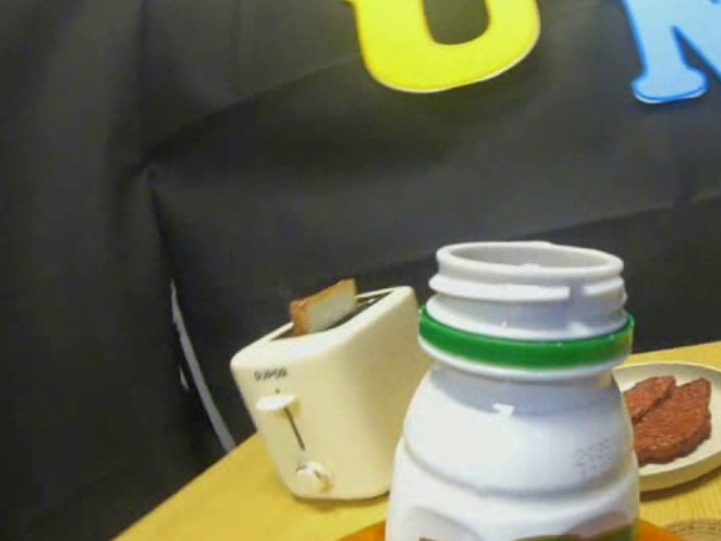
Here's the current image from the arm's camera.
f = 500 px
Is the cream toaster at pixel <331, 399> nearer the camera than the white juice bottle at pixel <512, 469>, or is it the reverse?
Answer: The nearer one is the white juice bottle.
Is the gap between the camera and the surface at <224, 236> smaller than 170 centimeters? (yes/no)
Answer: yes
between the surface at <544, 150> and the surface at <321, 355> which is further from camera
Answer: The farther one is the surface at <544, 150>.
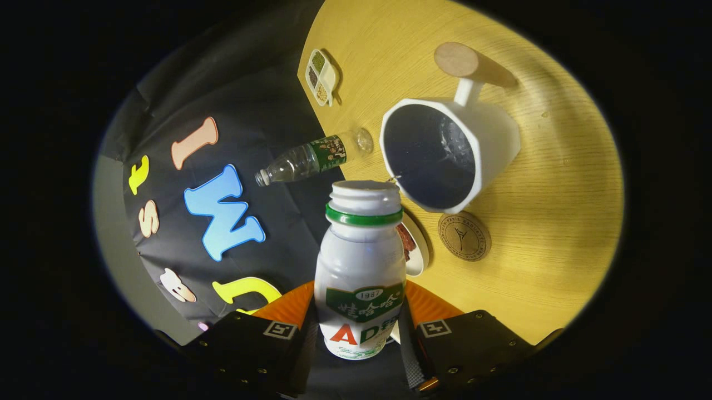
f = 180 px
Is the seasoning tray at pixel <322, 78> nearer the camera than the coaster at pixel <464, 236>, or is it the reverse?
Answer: The nearer one is the coaster.
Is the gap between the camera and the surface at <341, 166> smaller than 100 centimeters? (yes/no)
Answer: yes
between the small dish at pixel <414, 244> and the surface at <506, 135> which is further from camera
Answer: The farther one is the small dish at pixel <414, 244>.
